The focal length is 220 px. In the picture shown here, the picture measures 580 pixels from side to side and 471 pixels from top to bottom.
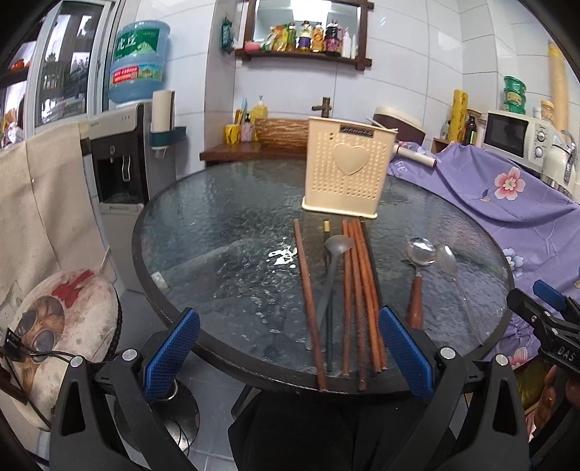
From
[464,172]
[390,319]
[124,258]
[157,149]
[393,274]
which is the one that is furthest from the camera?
[124,258]

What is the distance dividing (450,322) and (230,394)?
791mm

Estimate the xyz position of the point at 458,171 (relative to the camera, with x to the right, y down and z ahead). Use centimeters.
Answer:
(80.0, -34.2, 79.5)

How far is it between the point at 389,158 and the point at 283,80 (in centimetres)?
111.2

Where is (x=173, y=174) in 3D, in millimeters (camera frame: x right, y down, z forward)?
(-568, -342, 948)

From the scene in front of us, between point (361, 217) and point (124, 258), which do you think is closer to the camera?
point (361, 217)

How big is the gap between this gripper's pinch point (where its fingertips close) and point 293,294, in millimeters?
80

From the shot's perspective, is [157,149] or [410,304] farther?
[157,149]

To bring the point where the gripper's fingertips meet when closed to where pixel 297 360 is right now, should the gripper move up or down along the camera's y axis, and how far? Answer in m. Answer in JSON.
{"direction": "down", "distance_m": 0.051}

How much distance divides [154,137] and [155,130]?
2.8cm

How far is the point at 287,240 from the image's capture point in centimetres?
29.2

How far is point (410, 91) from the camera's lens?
0.99m

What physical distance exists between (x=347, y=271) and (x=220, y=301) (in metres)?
0.13

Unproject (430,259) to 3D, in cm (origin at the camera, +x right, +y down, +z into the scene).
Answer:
(18.6, 2.0, 25.4)

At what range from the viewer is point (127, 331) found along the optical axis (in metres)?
0.82

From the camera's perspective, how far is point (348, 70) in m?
0.98

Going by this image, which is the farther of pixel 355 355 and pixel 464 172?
pixel 464 172

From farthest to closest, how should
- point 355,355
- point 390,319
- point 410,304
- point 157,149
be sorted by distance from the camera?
1. point 157,149
2. point 410,304
3. point 355,355
4. point 390,319

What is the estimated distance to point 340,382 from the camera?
131mm

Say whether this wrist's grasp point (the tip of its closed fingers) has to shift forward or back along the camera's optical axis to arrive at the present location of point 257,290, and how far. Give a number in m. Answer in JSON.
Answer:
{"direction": "forward", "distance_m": 0.080}

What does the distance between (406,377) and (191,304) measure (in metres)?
0.18

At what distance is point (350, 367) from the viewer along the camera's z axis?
14.2 cm

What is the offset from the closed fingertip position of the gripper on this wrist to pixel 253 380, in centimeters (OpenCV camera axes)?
(-2.6, 6.4, 0.7)

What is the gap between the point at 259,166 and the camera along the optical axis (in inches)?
25.91

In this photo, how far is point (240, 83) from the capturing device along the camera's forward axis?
105.7 cm

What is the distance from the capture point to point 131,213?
0.78 meters

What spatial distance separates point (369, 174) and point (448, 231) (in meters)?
0.21
